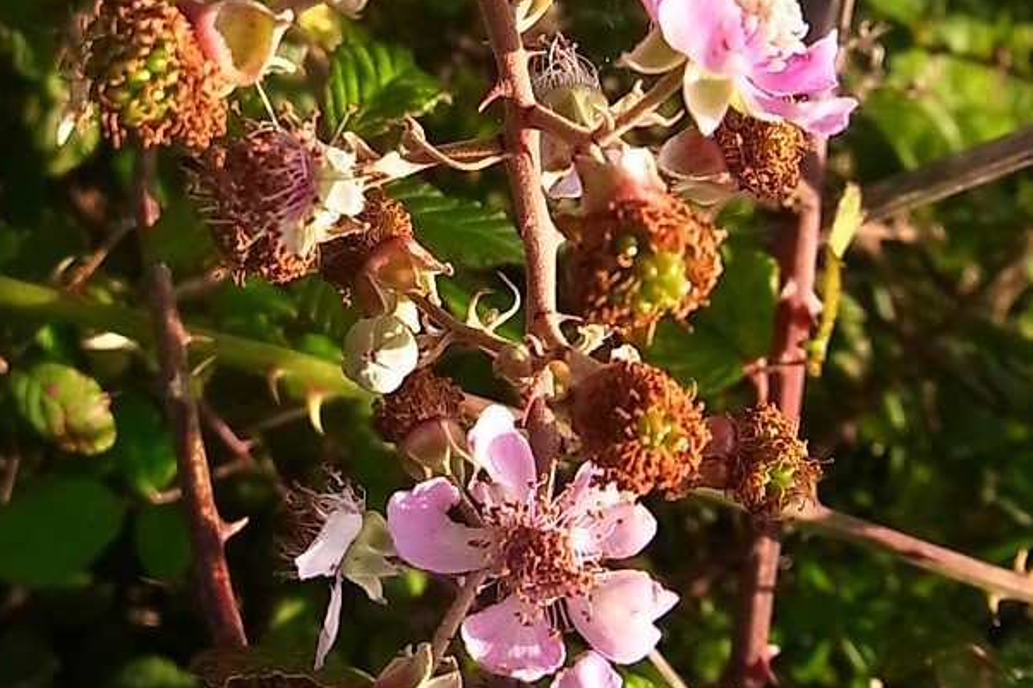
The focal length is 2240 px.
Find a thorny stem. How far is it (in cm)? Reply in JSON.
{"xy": [501, 38], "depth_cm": 20.2}
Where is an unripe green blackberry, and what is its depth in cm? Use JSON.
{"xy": [150, 69], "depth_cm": 19.9}
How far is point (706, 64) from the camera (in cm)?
20.2
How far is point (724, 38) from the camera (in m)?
0.203
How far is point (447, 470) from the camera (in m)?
0.211
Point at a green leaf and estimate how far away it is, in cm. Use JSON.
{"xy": [724, 325], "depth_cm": 25.8}
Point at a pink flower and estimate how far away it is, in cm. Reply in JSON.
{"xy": [534, 555], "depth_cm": 20.5}
